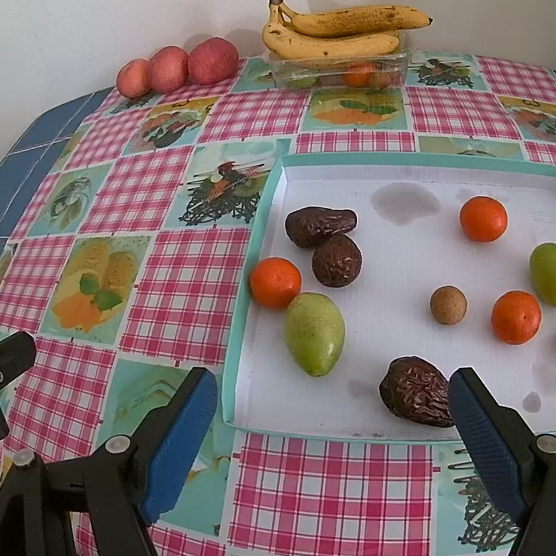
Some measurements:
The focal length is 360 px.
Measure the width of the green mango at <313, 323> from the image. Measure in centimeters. 3.6
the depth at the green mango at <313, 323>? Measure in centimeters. 20.9
